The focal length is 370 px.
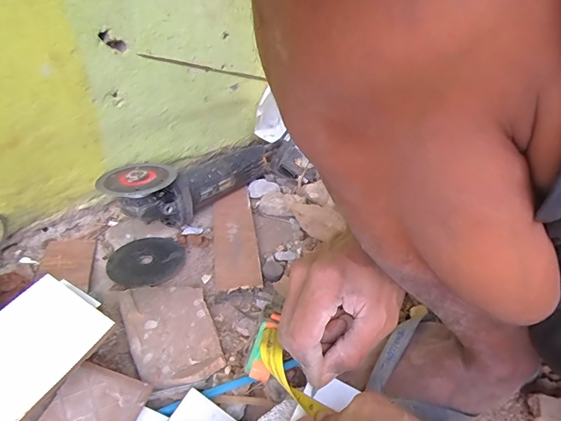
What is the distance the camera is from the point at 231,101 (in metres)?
0.620

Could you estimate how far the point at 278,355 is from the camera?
10.85 inches

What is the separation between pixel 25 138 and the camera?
0.428 metres

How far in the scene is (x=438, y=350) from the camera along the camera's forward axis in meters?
0.351

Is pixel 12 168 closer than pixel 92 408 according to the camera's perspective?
No

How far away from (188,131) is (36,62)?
22.5 cm

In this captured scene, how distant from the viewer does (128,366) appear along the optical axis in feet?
1.294

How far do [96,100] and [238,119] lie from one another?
0.801ft

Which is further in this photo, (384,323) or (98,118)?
(98,118)

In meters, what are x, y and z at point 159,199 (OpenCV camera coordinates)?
(-0.163, -0.014, 0.495)

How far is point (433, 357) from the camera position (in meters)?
0.348

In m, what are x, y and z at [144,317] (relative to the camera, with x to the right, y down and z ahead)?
(-0.149, 0.118, 0.407)

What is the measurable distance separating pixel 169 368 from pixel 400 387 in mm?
226

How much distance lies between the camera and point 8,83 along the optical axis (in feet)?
1.285

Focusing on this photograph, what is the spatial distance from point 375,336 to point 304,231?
0.317 m

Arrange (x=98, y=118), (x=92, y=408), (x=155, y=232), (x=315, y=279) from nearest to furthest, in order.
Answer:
(x=315, y=279)
(x=92, y=408)
(x=98, y=118)
(x=155, y=232)

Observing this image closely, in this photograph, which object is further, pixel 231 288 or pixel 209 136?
pixel 209 136

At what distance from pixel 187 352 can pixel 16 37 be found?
367mm

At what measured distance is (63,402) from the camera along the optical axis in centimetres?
30.6

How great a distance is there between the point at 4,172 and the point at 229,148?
33.8 cm

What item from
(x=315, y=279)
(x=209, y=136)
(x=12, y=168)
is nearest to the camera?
(x=315, y=279)

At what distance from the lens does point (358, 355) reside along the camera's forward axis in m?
0.253

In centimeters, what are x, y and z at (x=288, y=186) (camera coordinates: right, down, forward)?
(1.4, -4.3, 65.9)
